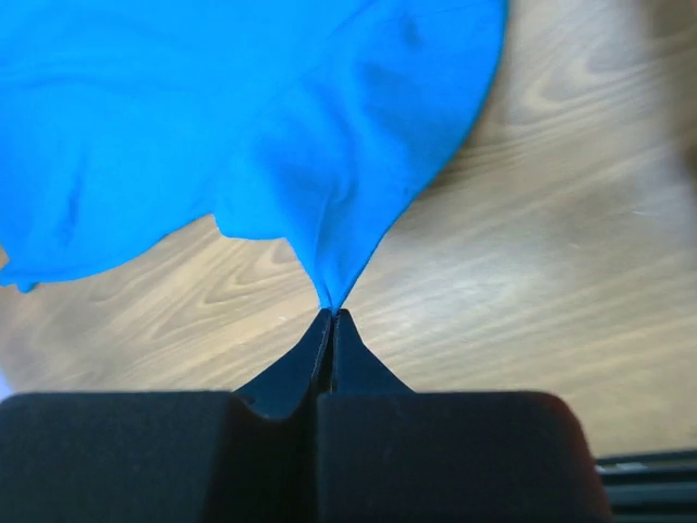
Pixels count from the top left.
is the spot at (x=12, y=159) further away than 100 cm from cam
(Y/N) N.
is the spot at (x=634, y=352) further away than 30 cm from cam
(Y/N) N.
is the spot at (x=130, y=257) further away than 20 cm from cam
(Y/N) Y.
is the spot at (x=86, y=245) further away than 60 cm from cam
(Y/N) N.
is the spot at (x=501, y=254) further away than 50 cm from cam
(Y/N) N.
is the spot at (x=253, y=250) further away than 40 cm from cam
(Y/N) N.
